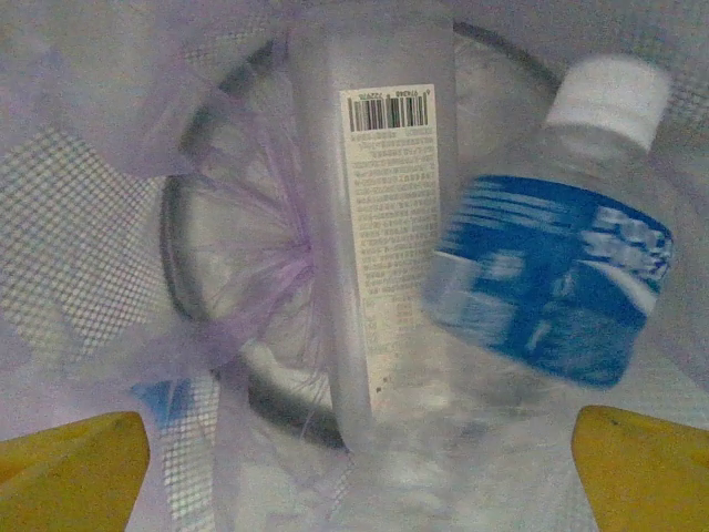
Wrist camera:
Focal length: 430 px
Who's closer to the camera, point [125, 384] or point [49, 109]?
point [49, 109]
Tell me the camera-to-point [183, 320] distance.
23.6 cm
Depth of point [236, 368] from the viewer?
24.2 cm
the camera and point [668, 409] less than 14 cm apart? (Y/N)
N
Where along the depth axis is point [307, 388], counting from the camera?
24.3 cm
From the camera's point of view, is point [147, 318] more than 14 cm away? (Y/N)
Y
